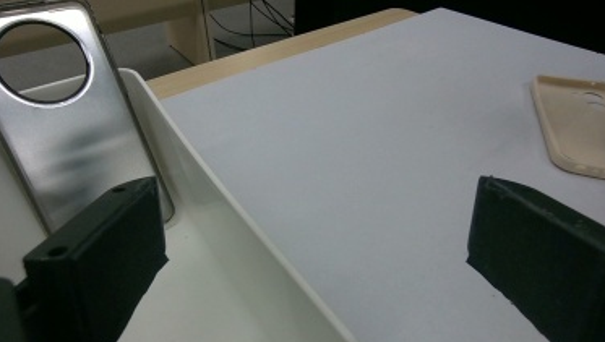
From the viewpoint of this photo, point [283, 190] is 28.8 centimetres away.
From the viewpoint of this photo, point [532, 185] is 30.0 centimetres away.
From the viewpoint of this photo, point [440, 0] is 115.9 centimetres away.
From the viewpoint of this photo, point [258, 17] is 219.3 centimetres away.
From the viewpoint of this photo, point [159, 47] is 209.9 centimetres away.
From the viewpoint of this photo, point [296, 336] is 15.4 centimetres away.
